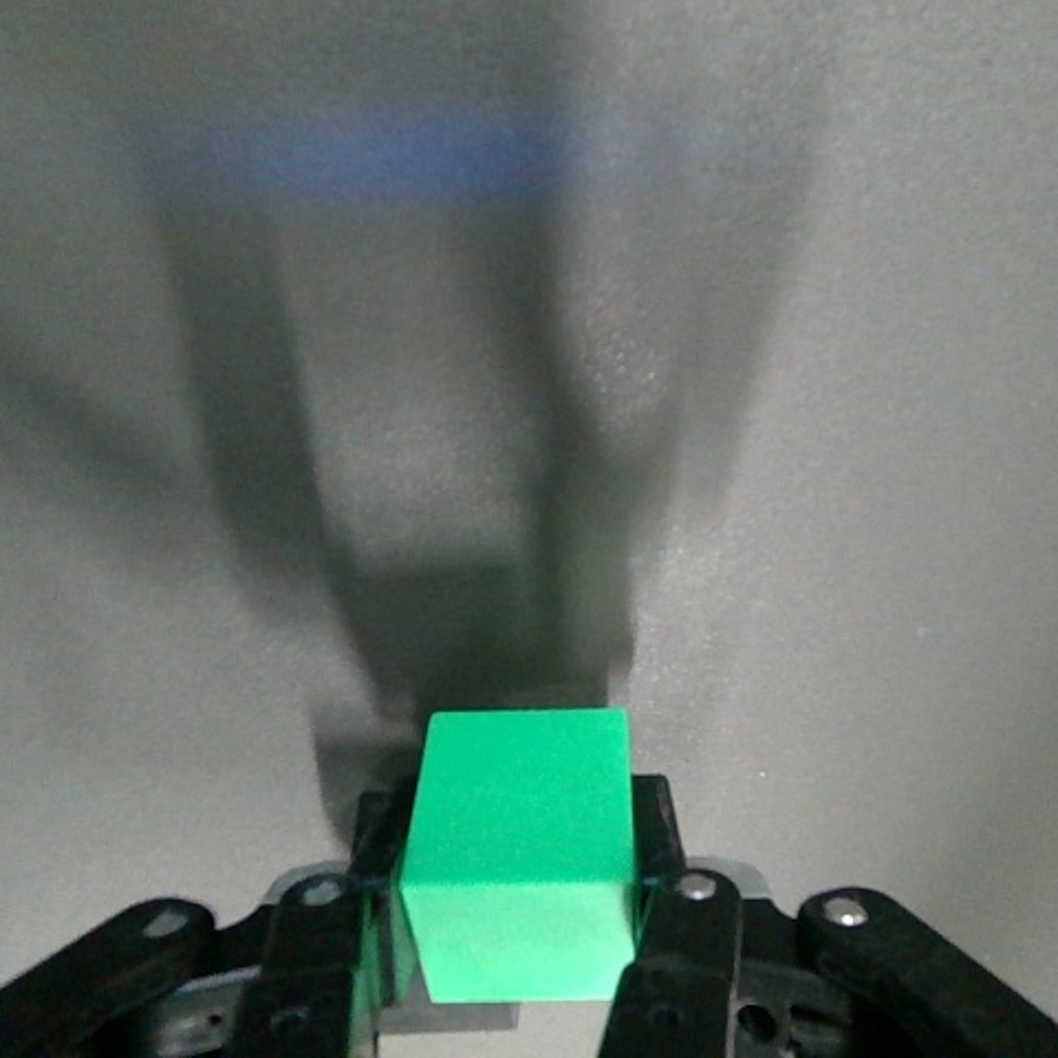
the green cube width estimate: 3.5 centimetres
